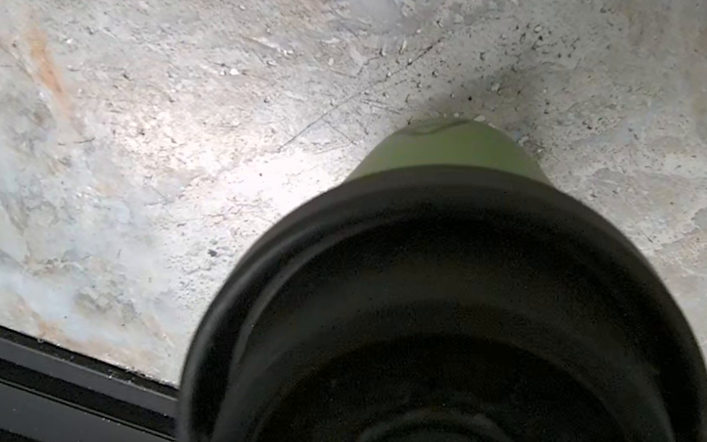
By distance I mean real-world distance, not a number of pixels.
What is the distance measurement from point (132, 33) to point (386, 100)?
3.32 inches

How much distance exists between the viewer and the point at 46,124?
0.695 feet

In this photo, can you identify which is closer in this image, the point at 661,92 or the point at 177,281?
the point at 661,92

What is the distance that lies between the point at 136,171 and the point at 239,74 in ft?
0.16

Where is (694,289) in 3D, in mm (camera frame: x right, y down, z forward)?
(122, 23, 195)

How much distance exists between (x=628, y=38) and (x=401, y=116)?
76 mm

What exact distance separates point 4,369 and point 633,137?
0.806ft

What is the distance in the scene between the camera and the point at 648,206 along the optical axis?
188 millimetres

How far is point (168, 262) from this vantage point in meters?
0.22

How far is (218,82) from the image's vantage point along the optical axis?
0.646 ft

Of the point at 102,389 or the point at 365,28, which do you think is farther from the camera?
the point at 102,389

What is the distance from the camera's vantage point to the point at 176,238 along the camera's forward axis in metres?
0.22

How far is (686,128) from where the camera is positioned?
0.578 feet

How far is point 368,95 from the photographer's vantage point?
19.0 centimetres

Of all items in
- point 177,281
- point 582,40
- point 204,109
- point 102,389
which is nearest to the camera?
point 582,40

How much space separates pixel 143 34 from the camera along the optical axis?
0.641ft

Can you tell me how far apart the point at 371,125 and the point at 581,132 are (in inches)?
2.75

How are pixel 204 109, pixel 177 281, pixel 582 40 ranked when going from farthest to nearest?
pixel 177 281, pixel 204 109, pixel 582 40

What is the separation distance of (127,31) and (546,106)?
0.453 feet

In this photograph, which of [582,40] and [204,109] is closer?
[582,40]

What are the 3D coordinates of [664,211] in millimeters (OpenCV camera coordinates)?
(107, -3, 187)

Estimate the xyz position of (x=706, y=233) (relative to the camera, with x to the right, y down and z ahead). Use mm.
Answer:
(123, 4, 187)

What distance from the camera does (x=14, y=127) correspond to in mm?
214
